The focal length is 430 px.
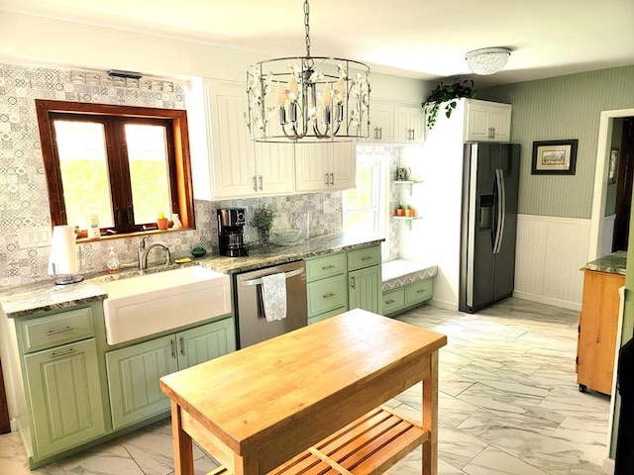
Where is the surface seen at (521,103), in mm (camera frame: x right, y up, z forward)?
(2301, 1510, 4887)

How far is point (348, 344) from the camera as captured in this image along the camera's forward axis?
2029 millimetres

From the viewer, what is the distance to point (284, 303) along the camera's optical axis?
3.26 m

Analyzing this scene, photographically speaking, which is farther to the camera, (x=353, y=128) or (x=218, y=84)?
(x=353, y=128)

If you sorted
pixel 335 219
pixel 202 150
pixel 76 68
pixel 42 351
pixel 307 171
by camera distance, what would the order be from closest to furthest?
pixel 42 351 → pixel 76 68 → pixel 202 150 → pixel 307 171 → pixel 335 219

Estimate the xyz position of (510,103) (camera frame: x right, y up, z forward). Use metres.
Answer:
(2.22, 1.54, 4.98)

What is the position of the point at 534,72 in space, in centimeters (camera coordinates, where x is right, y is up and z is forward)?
(218, 165, 436)

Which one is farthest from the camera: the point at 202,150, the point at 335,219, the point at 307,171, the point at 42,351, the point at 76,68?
the point at 335,219

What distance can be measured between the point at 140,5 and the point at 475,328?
387cm

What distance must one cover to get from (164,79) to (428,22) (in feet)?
6.00

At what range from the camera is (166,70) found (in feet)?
9.52

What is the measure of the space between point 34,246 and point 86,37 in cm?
133

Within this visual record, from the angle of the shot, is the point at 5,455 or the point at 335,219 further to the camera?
the point at 335,219

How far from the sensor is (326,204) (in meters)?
4.37

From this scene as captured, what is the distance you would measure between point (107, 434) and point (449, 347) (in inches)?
109

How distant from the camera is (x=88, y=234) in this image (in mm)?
2957

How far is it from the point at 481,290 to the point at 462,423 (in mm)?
2209

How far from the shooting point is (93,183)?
303cm

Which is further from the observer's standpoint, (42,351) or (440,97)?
(440,97)

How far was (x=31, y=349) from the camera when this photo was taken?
2.26m

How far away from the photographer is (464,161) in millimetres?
4496

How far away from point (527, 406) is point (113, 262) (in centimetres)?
298

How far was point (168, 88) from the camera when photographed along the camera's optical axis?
3.16m
